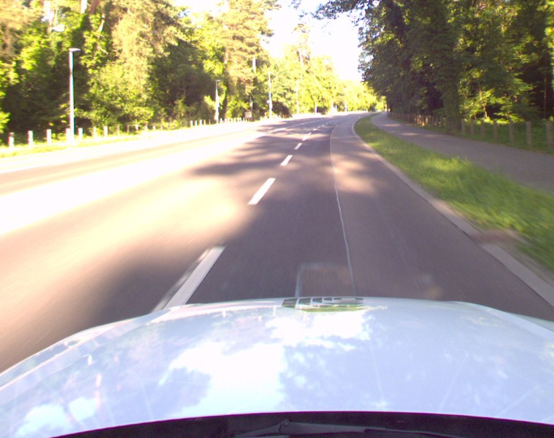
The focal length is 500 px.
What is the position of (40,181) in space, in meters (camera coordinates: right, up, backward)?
(-5.32, 0.91, -11.86)

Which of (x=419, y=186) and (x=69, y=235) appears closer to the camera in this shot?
(x=69, y=235)

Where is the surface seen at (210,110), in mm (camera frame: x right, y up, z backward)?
(-7678, 12437, -57645)

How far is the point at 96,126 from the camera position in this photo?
34270 millimetres

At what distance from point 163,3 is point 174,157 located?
1968cm

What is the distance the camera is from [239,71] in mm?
57146

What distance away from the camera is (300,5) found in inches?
1024

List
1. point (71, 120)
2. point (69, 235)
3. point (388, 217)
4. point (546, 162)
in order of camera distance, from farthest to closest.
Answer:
point (71, 120) → point (546, 162) → point (388, 217) → point (69, 235)

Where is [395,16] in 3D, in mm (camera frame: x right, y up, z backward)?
(10786, 17850, -41760)

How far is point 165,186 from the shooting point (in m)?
10.4

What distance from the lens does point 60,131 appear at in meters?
33.6

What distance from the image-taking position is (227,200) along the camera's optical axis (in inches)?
345

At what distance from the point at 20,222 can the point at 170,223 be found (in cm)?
208

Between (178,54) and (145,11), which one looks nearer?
(145,11)

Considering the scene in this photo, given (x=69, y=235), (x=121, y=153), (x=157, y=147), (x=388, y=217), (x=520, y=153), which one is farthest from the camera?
(x=157, y=147)

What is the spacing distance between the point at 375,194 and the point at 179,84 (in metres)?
61.6

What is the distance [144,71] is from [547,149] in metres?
27.2

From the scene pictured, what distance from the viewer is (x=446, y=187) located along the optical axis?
9238 millimetres

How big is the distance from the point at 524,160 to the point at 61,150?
710 inches

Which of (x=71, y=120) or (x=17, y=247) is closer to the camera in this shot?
(x=17, y=247)

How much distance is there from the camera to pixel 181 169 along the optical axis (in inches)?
531

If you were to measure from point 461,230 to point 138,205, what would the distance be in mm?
5108

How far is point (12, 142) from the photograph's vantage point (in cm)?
2496
